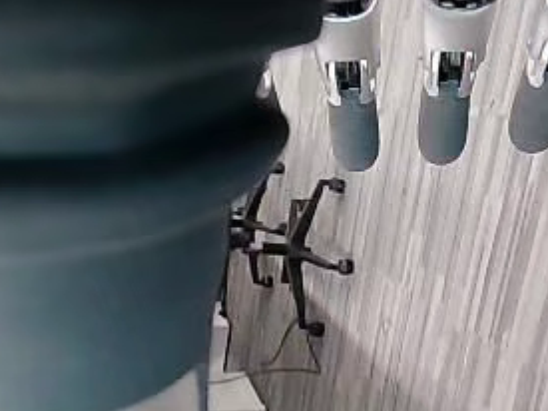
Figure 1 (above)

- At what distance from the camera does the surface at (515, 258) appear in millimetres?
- around 1081 mm
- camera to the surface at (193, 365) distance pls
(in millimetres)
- around 73 mm
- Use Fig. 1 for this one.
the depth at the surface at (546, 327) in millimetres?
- around 1010 mm
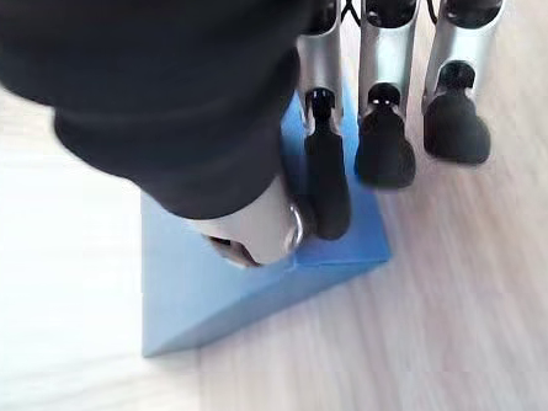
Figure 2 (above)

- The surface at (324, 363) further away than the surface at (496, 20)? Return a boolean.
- true
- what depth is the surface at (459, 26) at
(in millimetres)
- around 115 mm
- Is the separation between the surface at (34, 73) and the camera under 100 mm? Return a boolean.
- true
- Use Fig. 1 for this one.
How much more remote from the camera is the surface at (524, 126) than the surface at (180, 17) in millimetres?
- around 134 mm
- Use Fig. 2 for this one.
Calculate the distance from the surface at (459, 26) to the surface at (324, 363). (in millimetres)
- around 208 mm
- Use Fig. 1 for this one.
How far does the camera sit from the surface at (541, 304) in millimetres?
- around 1024 mm
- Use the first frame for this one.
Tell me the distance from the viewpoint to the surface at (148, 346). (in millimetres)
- around 67 mm
